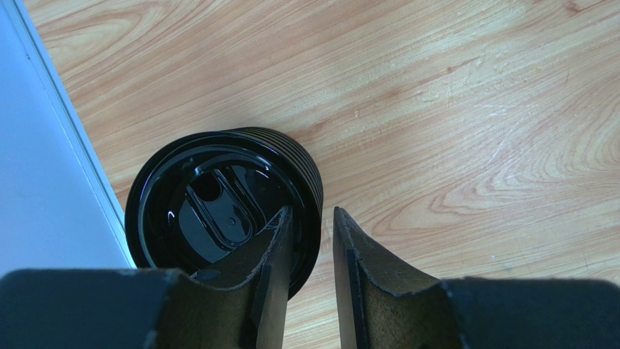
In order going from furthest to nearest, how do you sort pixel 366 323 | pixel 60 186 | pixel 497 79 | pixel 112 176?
1. pixel 60 186
2. pixel 112 176
3. pixel 497 79
4. pixel 366 323

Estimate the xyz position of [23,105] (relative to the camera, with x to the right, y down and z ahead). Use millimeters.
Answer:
(-252, -62, 269)

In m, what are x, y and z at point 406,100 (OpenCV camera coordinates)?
(0.061, -0.051, 0.208)

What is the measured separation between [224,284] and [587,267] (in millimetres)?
254

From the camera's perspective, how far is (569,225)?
0.208 meters

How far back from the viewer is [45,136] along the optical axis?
0.277 metres

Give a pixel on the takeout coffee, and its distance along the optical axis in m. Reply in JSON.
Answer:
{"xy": [211, 211], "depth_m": 0.158}

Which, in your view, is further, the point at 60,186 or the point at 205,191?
the point at 60,186

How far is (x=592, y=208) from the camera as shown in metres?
0.205

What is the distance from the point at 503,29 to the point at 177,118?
22.7 cm

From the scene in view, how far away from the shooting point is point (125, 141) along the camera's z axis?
0.782 ft

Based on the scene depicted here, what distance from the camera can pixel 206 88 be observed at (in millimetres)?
224

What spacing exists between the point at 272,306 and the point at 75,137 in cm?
31.0

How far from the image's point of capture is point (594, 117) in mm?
196

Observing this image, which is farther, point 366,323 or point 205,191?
point 205,191

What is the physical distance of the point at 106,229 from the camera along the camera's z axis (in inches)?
11.91

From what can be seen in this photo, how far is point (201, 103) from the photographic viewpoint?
226 mm

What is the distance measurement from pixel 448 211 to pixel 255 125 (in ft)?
0.485
